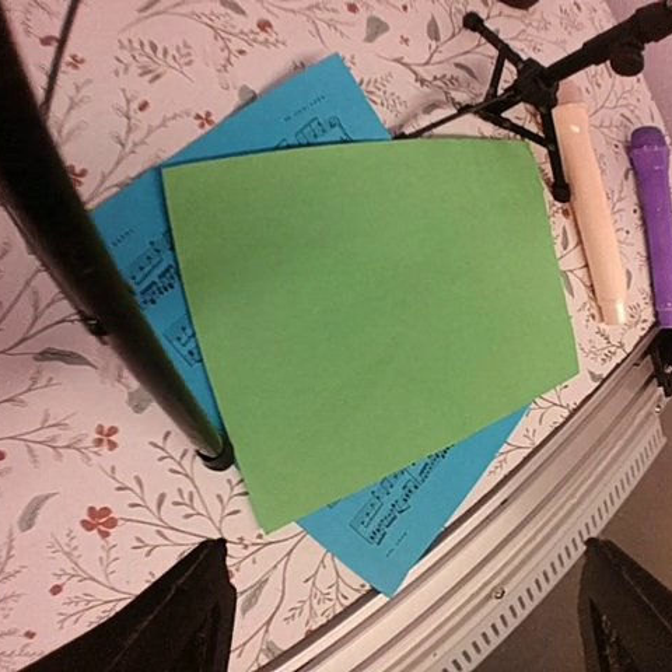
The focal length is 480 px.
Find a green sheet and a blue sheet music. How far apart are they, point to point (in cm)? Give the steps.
Green sheet: at (375, 294), depth ~ 30.0 cm
Blue sheet music: at (319, 108), depth ~ 27.5 cm
Offset in the image plane ~ 12.2 cm
Depth offset = 30.0 - 27.5 = 2.5 cm
Distance = sqrt(offset in the image plane**2 + depth offset**2) = sqrt(12.2**2 + 2.5**2) = 12.5 cm
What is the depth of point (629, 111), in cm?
51.2
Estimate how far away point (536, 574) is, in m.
0.362
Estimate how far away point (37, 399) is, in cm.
19.1
